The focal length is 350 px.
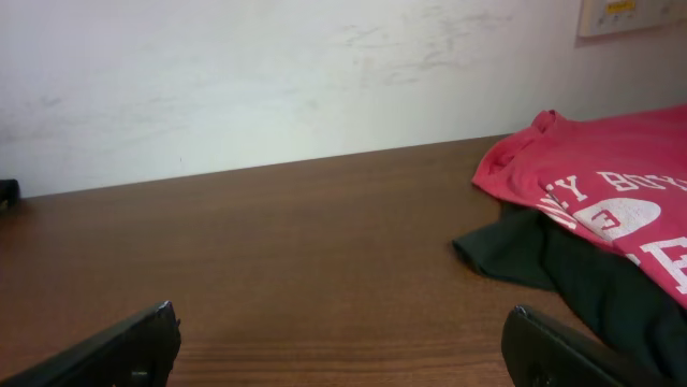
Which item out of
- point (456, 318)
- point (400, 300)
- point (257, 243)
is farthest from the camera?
point (257, 243)

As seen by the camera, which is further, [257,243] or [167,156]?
[167,156]

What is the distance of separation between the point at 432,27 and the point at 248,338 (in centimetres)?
49.0

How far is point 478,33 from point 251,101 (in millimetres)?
377

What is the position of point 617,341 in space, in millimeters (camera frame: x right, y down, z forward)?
(201, 108, 249)

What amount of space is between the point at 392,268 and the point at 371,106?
0.320 meters

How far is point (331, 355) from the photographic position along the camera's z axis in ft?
0.919

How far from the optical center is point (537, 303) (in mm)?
291

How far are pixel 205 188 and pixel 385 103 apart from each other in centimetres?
34.0

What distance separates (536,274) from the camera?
316 millimetres

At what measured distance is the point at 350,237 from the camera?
415 millimetres

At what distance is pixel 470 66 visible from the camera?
0.551 m

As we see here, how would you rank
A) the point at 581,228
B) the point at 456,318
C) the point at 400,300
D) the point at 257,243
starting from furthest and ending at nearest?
the point at 257,243
the point at 581,228
the point at 400,300
the point at 456,318

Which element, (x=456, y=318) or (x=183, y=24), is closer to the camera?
(x=456, y=318)

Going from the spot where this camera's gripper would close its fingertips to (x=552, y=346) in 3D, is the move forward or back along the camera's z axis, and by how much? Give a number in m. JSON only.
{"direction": "back", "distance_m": 0.020}

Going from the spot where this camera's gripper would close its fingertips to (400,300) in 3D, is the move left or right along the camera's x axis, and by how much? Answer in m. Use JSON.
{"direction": "right", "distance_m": 0.056}

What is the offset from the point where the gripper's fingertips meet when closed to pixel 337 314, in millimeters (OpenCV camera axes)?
(-2, 76, 221)

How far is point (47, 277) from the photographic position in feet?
1.446

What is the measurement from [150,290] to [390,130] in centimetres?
43.0

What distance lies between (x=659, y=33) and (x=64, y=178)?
105.3cm

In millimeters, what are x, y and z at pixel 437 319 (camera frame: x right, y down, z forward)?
(82, 108, 294)

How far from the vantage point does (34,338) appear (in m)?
0.352

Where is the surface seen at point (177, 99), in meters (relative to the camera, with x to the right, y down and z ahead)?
(-0.279, -0.159, 0.594)

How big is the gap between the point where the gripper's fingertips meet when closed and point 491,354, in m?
0.218

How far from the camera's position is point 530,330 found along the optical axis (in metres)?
0.082

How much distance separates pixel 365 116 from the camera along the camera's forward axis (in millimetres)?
597

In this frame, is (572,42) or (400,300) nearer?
(400,300)
